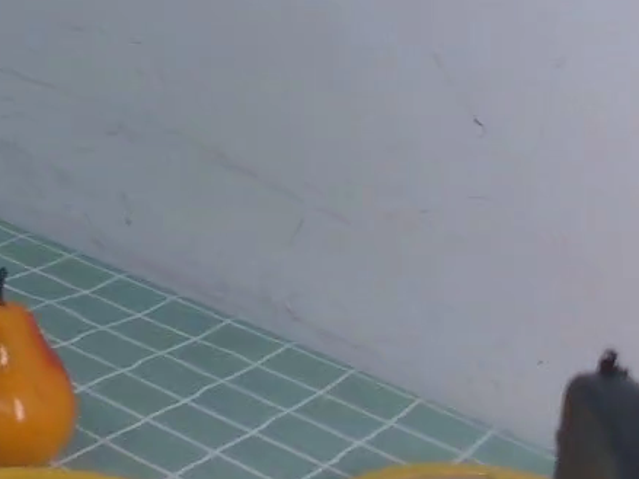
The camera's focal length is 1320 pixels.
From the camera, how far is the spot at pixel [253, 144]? 82.0 cm
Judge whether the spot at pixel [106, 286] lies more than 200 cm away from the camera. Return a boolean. False
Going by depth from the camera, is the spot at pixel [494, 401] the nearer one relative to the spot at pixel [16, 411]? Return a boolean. False
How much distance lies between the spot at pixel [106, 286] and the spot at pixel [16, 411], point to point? 28.5 cm
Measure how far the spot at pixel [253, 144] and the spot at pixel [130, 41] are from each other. 11.0 cm
